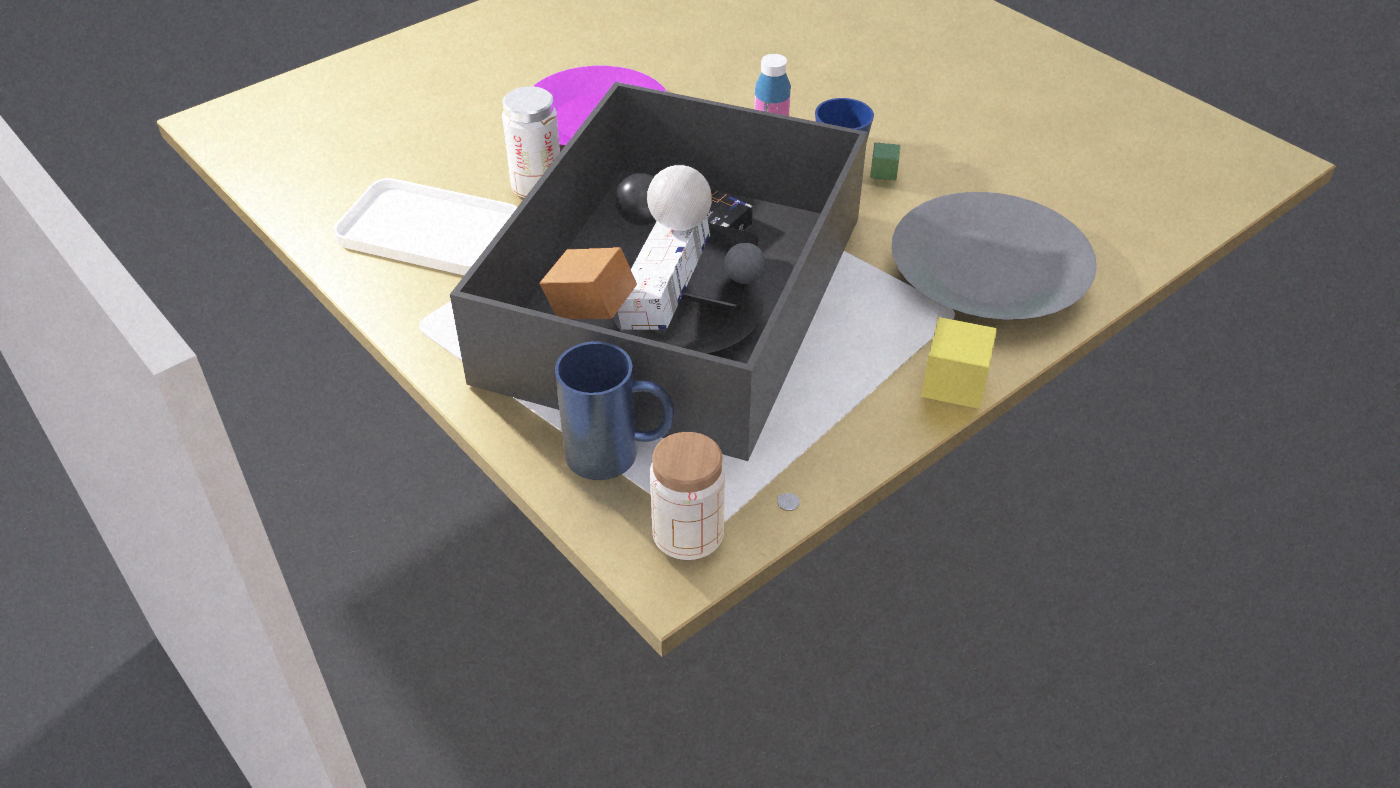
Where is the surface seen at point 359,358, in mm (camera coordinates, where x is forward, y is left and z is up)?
(2611, 710, 74)

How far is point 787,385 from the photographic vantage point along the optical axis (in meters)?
1.263

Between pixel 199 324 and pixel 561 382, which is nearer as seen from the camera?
pixel 561 382

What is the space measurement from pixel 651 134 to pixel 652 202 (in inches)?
8.61

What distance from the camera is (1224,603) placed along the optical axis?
2.175 metres

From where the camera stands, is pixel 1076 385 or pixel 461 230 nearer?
pixel 461 230

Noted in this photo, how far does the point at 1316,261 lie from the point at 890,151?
1770 mm

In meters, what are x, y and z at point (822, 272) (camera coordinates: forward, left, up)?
(1.320, -0.129, 0.128)

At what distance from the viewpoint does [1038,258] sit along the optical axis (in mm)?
1404

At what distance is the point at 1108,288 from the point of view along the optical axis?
54.07 inches

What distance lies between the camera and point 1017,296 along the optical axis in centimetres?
135.8

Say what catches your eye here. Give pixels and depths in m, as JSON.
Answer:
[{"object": "coin", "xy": [788, 502], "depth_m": 1.156}, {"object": "block", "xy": [958, 362], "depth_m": 1.209}]

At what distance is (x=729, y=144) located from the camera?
143.8 cm

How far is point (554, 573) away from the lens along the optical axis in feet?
7.286

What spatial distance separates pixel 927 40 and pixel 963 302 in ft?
1.865

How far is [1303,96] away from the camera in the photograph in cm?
331.9

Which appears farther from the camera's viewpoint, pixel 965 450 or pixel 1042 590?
pixel 965 450

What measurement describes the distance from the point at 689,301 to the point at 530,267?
17.3 centimetres
